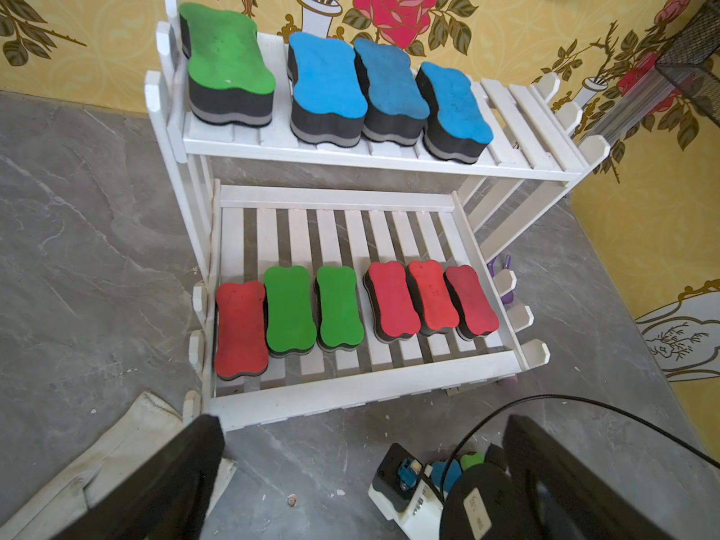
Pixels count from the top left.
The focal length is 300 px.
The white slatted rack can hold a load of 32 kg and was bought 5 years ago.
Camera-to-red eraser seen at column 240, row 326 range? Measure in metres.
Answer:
Roughly 0.231m from the viewpoint.
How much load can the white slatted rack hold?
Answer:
The white slatted rack can hold 32 kg.
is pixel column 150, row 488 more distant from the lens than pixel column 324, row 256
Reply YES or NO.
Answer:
NO
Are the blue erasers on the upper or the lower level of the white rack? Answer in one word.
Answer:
Upper
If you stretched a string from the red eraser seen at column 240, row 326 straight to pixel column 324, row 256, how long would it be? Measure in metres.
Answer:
Roughly 0.108m.
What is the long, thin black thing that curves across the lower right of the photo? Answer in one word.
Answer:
Cable
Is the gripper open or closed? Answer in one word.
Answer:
Open
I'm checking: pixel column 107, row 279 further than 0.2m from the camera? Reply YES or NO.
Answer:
YES
